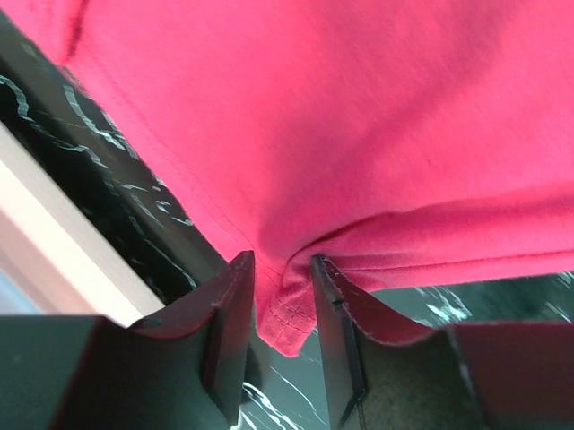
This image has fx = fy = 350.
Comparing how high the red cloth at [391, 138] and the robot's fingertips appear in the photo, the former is higher.
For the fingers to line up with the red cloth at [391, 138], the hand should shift 3.2 cm to the right.
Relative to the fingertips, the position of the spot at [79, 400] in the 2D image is lower.
